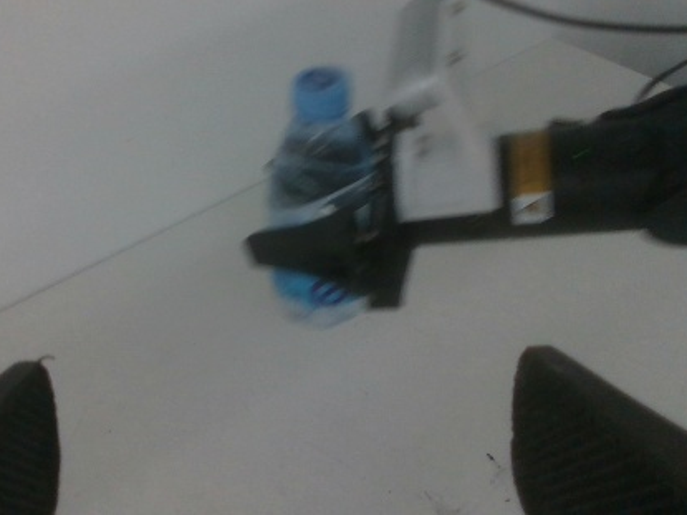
Question: If the jaws kept going straight ahead, would they pass within 2 cm of the bottle?
(A) No
(B) Yes
Answer: A

